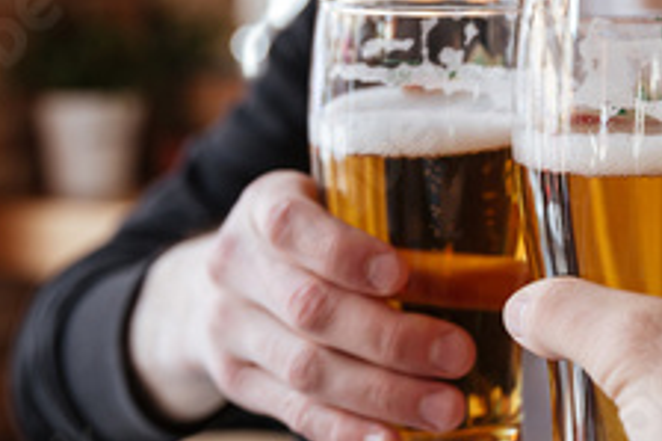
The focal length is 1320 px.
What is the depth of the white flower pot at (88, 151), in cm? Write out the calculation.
Opposite edges: (32, 116), (145, 116)
Real size ~ 25.9 cm
Apparent size = 145 - 32 = 113 px
Distance from the camera = focal length * real size / apparent size = 1320 * 25.9 / 113 = 302.5 cm
